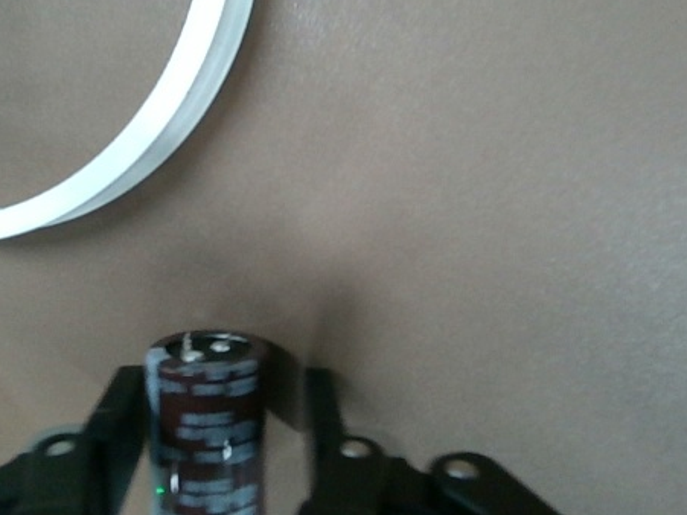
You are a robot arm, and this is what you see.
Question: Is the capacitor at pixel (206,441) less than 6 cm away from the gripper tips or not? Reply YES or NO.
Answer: YES

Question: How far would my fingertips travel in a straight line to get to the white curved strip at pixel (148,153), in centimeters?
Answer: about 7.8 cm

